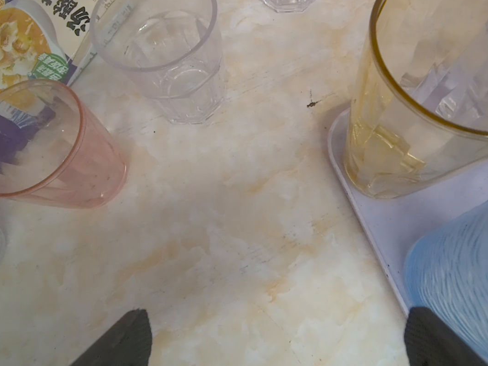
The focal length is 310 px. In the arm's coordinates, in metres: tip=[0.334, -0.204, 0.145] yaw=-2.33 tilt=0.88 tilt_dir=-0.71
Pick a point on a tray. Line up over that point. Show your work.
Tray: pixel (396, 220)
Spot straight below the gripper: (282, 311)
Error right in the picture ≈ 0.087 m
Error up in the picture ≈ 0.058 m
Picture right, in the arm's axes = (cos(yaw), sin(yaw)) = (cos(-2.33), sin(-2.33)) = (-0.688, -0.725)
Picture up, in the arm's axes = (-sin(yaw), cos(yaw)) = (0.725, -0.688)
Move = error right × picture right + error up × picture up = 0.087 × (-0.688, -0.725) + 0.058 × (0.725, -0.688) = (-0.018, -0.103) m
Target = tip + move = (0.334, -0.204) + (-0.018, -0.103) = (0.316, -0.307) m
Distance to move = √((-0.018)² + (-0.103)²) = 0.105 m
Already lined up (within 0.02 m)? 0.105 ≥ 0.02, so no
